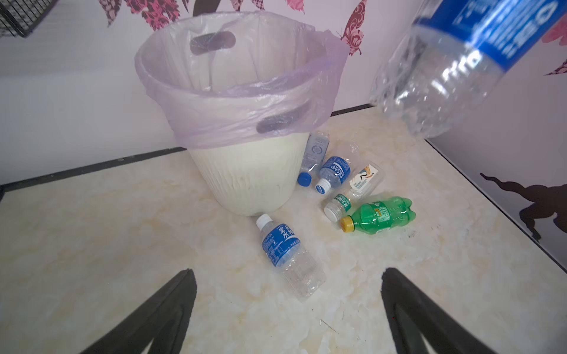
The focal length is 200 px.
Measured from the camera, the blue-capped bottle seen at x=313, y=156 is 50 centimeters away.
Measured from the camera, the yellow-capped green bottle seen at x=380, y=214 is 41 centimeters away.
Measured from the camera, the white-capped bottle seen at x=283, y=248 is 35 centimeters away.
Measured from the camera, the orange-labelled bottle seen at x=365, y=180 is 45 centimeters away.
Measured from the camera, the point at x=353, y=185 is 45 centimeters away.
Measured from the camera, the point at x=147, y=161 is 53 centimeters away.
